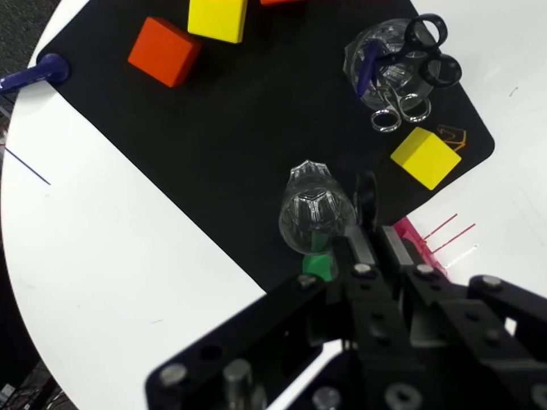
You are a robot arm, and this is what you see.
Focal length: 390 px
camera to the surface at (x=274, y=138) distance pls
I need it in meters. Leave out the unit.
0.48
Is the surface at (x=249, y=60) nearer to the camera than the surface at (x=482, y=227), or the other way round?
surface at (x=249, y=60)
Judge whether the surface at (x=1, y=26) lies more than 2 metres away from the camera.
No.
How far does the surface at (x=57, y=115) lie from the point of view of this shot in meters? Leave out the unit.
0.48
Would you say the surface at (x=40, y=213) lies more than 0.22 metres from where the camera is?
Yes.
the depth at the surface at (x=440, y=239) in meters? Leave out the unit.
0.54
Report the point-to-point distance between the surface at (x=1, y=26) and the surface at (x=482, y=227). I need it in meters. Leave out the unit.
1.30
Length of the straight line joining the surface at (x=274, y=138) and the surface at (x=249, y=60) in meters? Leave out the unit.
0.09
